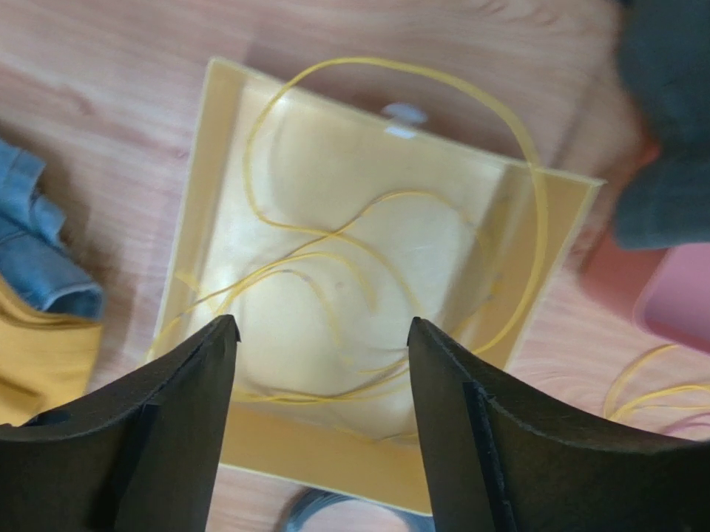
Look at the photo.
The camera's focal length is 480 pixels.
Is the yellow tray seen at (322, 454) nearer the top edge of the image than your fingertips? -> No.
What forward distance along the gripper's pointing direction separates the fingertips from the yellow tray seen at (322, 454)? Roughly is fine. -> 2 cm forward.
